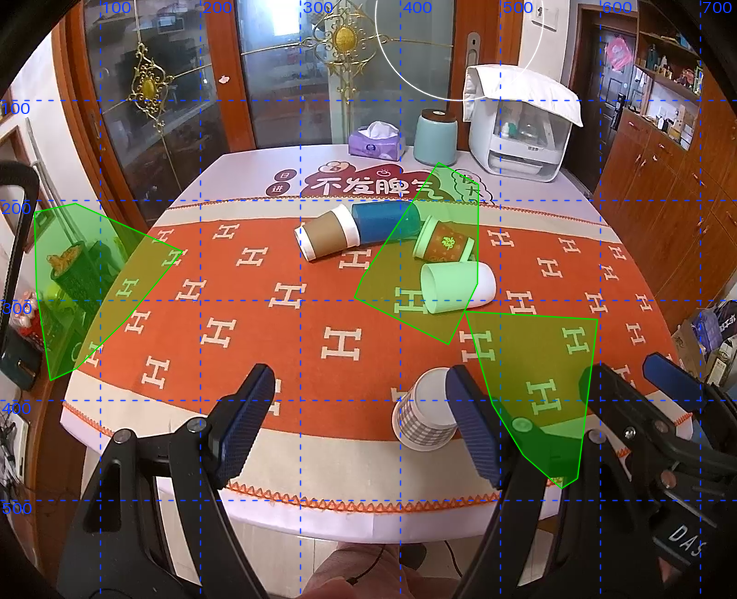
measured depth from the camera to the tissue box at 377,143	683 mm.
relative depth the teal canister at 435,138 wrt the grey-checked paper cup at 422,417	409 mm.
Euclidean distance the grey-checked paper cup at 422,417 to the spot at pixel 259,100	942 mm.
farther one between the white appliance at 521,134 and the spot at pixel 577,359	The white appliance at 521,134.
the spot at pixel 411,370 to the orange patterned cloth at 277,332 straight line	186 mm.
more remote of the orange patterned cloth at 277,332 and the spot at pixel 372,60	The spot at pixel 372,60.
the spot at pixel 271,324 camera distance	383 mm.
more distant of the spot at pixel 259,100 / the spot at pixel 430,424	The spot at pixel 259,100.
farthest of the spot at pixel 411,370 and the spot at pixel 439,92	The spot at pixel 439,92.
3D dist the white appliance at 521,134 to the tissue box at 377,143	396 mm.
